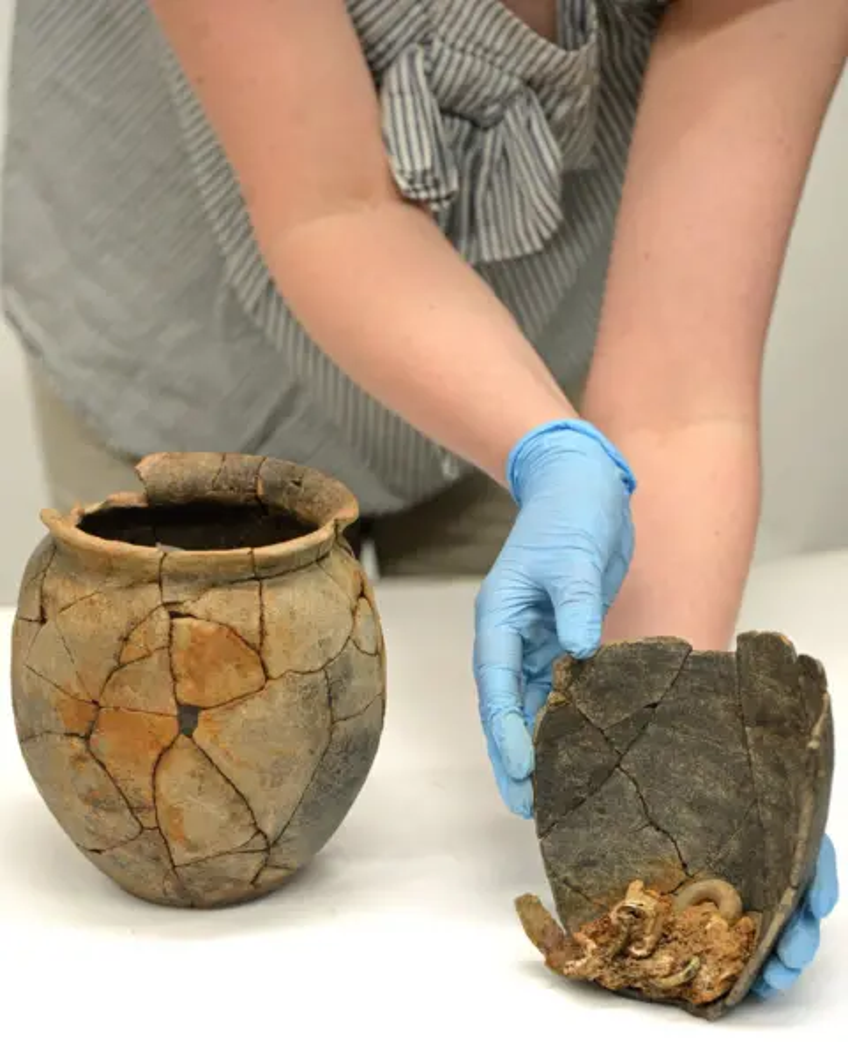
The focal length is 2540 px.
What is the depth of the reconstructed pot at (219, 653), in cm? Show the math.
Edges: (197, 453), (197, 907)
Physical size ≈ 20.7 cm
Size in pixels = 907 − 453 = 454 px
Depth = focal length × physical size ÷ size in pixels = 2540 × 20.7 ÷ 454 = 115.8 cm
